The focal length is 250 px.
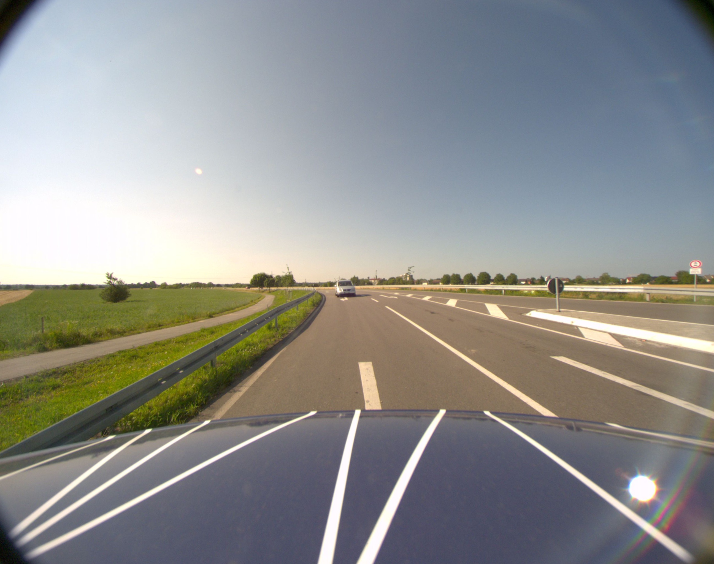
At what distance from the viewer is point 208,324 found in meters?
18.5

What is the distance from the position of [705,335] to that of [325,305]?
50.3 feet

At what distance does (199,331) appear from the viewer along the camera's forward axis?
14.5 metres

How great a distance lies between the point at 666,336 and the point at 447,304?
952 centimetres

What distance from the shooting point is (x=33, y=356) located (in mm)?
9114

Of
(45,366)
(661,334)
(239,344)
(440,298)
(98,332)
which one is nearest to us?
(239,344)

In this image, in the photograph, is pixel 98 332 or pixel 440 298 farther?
pixel 440 298

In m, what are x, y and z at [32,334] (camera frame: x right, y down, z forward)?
(-16.46, 2.52, 12.65)

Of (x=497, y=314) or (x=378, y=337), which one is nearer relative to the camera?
(x=378, y=337)

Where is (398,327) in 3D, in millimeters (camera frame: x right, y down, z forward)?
(1396, 1490, 8793)

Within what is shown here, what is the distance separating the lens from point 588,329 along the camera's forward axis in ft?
23.3

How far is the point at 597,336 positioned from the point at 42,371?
1528 centimetres

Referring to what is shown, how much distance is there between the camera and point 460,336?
7.11m

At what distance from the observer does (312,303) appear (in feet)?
51.7

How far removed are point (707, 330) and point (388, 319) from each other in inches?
355

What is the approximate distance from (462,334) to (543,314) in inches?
184

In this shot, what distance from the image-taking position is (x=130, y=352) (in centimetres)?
914

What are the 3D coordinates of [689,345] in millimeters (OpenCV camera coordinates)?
(6701, 1235, 5083)

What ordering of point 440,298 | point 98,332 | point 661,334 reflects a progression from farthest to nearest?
point 440,298 → point 98,332 → point 661,334

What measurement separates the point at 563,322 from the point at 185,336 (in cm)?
1578

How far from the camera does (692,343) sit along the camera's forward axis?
17.0 feet

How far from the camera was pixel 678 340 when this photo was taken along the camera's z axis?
537cm

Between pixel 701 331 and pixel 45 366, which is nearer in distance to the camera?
pixel 701 331
